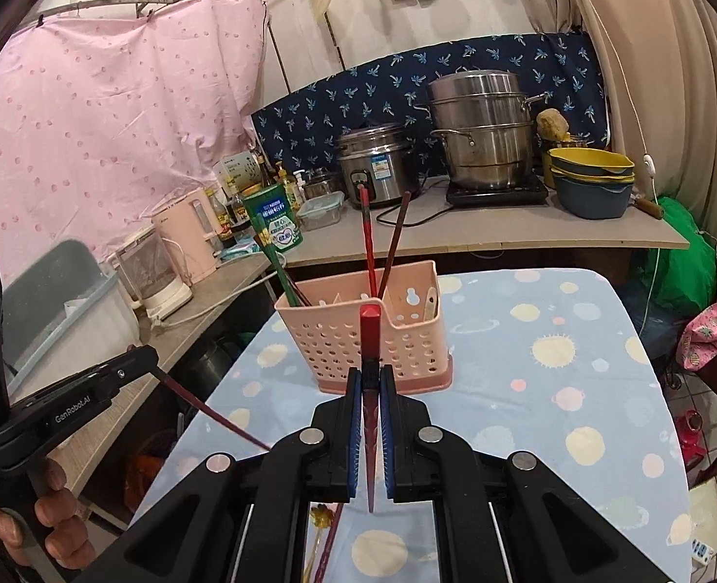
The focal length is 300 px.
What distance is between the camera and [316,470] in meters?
0.068

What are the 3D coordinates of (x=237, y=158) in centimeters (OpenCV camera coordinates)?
(-53.9, -59.1, 116.8)

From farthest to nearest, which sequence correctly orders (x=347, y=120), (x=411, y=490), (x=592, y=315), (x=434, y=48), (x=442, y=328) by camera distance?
(x=347, y=120)
(x=434, y=48)
(x=592, y=315)
(x=442, y=328)
(x=411, y=490)

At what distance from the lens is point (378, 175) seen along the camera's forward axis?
2.872 ft

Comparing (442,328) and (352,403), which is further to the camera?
(442,328)

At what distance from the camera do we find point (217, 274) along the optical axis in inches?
31.50

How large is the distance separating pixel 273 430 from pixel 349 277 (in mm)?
231

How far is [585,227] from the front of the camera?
0.523 meters

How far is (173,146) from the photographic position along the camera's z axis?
847 mm

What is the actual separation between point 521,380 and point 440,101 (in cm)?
68.9

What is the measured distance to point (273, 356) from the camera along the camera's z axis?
519mm

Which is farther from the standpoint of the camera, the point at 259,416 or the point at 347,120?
the point at 347,120

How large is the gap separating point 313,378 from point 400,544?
28.0cm

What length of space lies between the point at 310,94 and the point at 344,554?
1.366 metres

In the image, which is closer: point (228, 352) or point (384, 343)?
point (384, 343)

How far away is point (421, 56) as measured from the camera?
825mm

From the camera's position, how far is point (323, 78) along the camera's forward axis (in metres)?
1.081

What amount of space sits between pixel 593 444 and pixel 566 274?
0.345 m

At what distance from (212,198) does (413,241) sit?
82.7 cm

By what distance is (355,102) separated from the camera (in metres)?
1.013

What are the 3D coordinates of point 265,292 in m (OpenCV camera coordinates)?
(-0.268, 0.001, 0.844)

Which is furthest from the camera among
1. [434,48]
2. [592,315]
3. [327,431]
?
[434,48]

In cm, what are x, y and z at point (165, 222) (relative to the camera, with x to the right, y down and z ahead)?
(-53.9, -19.6, 70.4)
